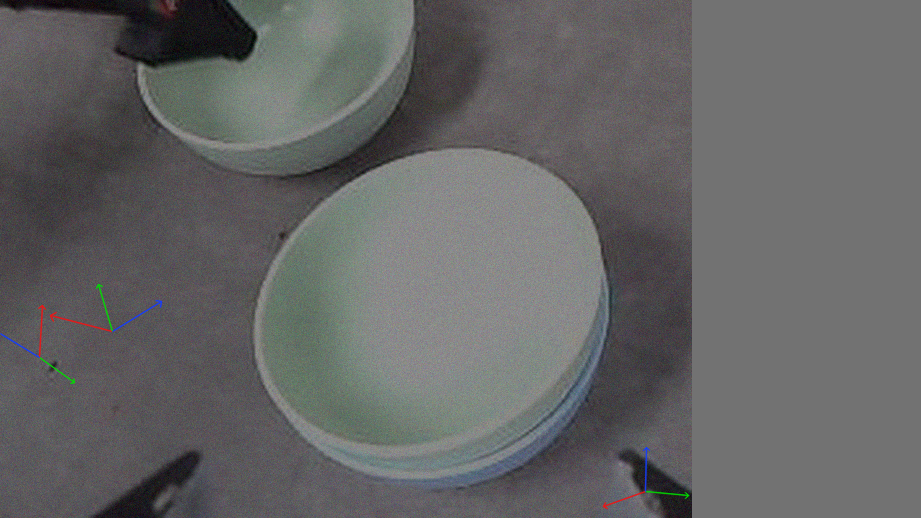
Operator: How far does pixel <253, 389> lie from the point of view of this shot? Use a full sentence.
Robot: Along the camera's viewing axis, pixel <253, 389> is 0.514 m out.
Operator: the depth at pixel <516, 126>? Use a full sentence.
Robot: Seen from the camera, pixel <516, 126> lies at a depth of 0.548 m.
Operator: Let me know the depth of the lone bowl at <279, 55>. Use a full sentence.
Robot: From the lens, the lone bowl at <279, 55> is about 0.603 m away.
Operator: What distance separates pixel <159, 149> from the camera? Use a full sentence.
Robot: Relative to the camera, pixel <159, 149> sits at a depth of 0.605 m.
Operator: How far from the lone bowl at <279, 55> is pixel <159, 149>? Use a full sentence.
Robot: In the real scene, pixel <159, 149> and the lone bowl at <279, 55> are separated by 0.078 m, point to point.
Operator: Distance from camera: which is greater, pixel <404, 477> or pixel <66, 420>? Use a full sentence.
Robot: Looking at pixel <404, 477> and pixel <66, 420>, the one further back is pixel <66, 420>.
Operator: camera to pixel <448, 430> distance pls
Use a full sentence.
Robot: As far as I can tell, pixel <448, 430> is 0.446 m from the camera.
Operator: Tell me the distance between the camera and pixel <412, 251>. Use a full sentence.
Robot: The camera sees pixel <412, 251> at a depth of 0.489 m.
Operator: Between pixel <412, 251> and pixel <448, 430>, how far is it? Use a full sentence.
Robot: Taking depth into account, pixel <448, 430> and pixel <412, 251> are 0.082 m apart.
